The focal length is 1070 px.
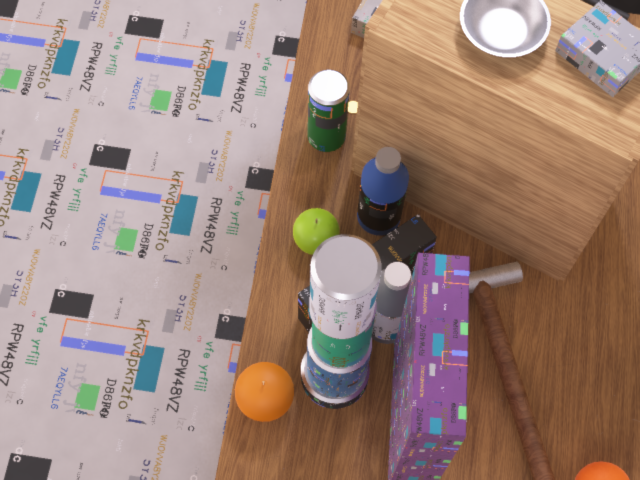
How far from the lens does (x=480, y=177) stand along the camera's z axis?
1.292 metres

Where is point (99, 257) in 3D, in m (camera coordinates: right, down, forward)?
(-0.475, 0.038, 2.305)

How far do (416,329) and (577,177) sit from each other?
271mm

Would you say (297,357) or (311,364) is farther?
(297,357)

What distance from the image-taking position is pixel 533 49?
112.3 centimetres

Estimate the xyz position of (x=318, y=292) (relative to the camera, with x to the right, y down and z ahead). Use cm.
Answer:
(-0.1, 4.9, 99.8)

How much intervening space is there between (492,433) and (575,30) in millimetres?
505

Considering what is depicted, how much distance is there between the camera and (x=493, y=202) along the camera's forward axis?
1.326 meters

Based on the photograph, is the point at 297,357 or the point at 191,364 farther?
the point at 191,364

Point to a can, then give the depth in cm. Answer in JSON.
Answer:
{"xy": [344, 285], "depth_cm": 98.3}

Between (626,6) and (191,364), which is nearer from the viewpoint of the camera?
(626,6)

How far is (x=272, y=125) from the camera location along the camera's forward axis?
2.443 metres

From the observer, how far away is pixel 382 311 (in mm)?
1268

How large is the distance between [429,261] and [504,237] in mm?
323

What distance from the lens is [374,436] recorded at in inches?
52.03

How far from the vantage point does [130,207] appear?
7.723 feet

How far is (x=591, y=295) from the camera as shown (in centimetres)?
140.1

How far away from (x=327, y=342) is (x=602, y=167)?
346mm
